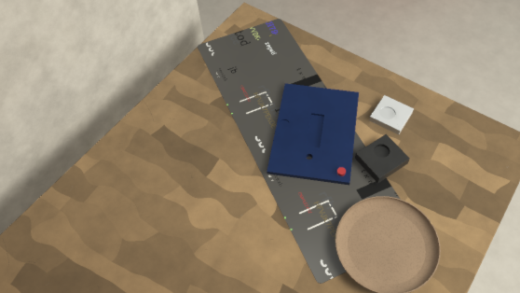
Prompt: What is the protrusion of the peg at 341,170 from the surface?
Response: 0.7 cm

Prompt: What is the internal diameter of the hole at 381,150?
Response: 3.0 cm

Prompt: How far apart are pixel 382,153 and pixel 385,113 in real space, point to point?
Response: 9.7 cm

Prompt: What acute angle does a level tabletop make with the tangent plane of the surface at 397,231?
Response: 0°

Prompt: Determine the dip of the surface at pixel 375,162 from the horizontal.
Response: 0°

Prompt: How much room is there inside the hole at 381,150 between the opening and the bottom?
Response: 0.8 cm

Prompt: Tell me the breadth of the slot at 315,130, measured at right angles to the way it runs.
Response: 2.6 cm

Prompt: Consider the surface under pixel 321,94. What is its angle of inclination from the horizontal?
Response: 0°

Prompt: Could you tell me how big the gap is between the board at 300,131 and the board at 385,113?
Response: 2.6 cm

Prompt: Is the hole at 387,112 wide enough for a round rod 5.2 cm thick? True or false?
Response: false

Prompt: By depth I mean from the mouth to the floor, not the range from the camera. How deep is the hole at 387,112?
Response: 0.4 cm

